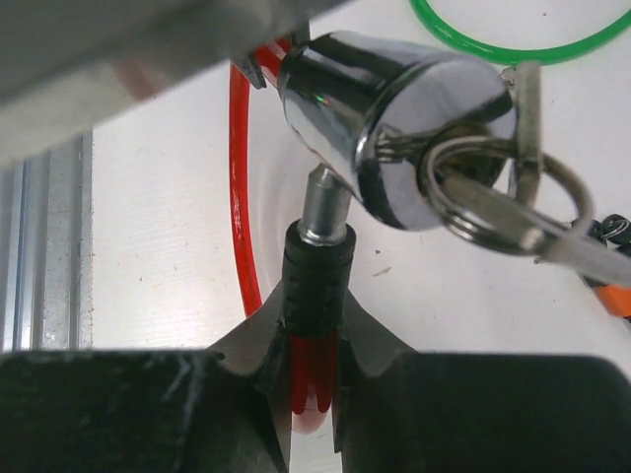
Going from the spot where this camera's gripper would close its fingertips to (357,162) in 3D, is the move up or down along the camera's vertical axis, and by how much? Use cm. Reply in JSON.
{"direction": "up", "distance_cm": 3.0}

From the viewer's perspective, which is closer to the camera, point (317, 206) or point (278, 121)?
point (317, 206)

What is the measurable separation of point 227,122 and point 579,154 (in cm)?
30.4

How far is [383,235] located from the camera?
1.017 ft

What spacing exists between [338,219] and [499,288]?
0.837ft

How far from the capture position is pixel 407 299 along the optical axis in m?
0.296

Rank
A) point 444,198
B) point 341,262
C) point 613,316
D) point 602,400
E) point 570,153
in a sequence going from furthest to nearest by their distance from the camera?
1. point 570,153
2. point 613,316
3. point 341,262
4. point 444,198
5. point 602,400

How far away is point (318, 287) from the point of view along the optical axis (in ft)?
0.295

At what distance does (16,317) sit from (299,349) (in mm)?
314

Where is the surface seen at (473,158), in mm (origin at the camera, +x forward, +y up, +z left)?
(65, 14, -27)

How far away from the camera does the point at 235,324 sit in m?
0.295

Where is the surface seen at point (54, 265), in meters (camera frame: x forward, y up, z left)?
(0.315, -0.022, 0.217)

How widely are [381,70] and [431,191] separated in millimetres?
21

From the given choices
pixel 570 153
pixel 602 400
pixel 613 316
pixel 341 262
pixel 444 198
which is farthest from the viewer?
pixel 570 153

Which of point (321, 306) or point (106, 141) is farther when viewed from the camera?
point (106, 141)

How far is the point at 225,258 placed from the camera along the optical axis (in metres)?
0.309

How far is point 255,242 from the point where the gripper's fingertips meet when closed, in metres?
0.170

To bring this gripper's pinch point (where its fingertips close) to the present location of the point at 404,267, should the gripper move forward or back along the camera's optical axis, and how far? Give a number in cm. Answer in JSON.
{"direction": "forward", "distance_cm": 15.3}

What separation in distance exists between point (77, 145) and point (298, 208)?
8.31 inches

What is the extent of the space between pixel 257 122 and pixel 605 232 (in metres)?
0.298

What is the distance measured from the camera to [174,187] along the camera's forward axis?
0.326 metres

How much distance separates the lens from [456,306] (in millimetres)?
293

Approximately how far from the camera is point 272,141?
33.5 centimetres

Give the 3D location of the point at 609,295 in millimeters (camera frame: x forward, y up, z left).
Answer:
(276, -41, -213)

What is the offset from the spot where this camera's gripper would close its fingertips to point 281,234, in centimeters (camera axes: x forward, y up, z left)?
(16.3, 2.2, 2.7)

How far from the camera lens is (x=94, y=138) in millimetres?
342
